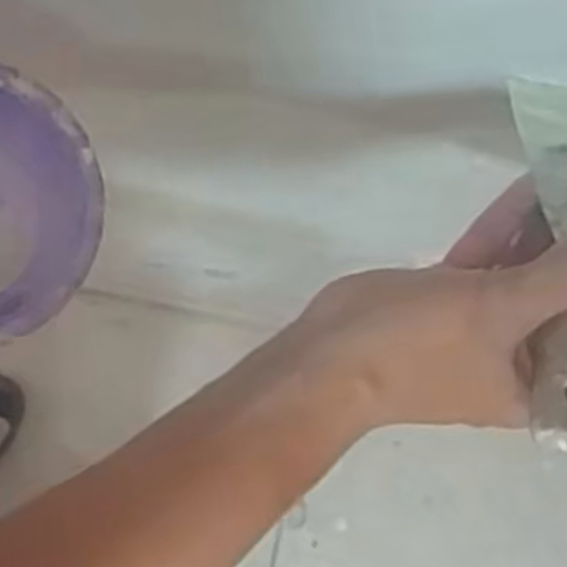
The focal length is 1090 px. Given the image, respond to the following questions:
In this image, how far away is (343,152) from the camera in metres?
0.669

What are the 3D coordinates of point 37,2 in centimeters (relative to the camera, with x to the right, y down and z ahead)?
(-11.7, -13.3, 51.4)

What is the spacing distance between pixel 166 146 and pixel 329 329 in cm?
35.1

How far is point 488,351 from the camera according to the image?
408 millimetres

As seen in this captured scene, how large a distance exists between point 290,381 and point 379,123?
0.242m

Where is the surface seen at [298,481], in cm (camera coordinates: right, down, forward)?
(0.5, 6.9, 38.1)

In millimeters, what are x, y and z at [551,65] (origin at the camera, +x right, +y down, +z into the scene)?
(116, -95, 475)

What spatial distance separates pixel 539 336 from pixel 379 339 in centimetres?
6.8

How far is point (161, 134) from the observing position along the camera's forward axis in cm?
71.1

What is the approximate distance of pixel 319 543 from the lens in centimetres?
132.7

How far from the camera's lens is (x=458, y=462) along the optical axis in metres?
1.352

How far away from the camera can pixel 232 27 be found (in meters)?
0.505

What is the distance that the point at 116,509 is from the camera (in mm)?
371

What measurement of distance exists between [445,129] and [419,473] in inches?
32.72

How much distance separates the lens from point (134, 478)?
14.95 inches

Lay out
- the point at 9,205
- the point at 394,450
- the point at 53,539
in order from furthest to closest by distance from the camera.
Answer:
the point at 394,450 → the point at 9,205 → the point at 53,539

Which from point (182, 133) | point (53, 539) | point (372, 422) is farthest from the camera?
point (182, 133)

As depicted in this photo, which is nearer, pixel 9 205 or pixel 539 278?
pixel 539 278

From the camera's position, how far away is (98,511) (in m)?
0.372

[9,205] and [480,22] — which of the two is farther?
[9,205]

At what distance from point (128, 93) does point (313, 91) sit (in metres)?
0.129

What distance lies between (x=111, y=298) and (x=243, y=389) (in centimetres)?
94.6

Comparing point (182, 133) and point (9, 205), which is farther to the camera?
point (182, 133)
